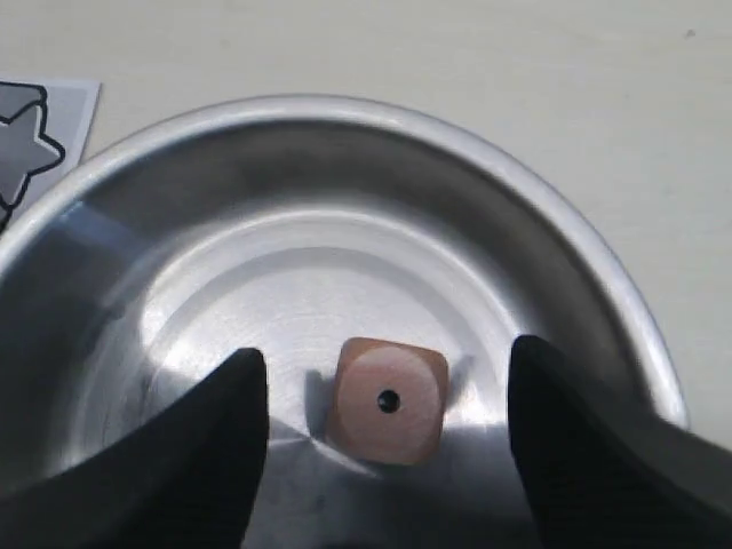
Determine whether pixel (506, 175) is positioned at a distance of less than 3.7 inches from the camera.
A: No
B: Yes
A
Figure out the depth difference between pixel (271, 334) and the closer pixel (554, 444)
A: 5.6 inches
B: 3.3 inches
B
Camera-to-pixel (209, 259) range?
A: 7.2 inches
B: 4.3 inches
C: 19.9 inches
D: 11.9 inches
A
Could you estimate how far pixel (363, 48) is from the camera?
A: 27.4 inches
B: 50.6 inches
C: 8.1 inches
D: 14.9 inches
C
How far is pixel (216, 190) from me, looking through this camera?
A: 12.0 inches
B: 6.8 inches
B
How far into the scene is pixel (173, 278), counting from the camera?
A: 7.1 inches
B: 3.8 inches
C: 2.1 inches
A
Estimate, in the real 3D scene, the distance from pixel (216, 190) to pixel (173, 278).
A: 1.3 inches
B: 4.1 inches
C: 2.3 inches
A
